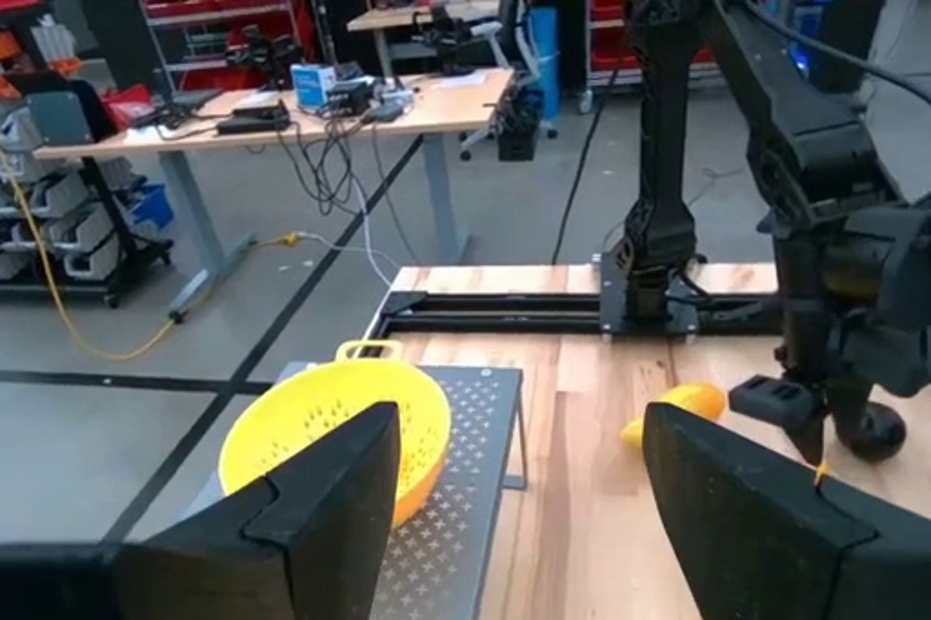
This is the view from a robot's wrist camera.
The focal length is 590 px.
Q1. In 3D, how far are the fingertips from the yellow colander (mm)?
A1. about 362 millimetres

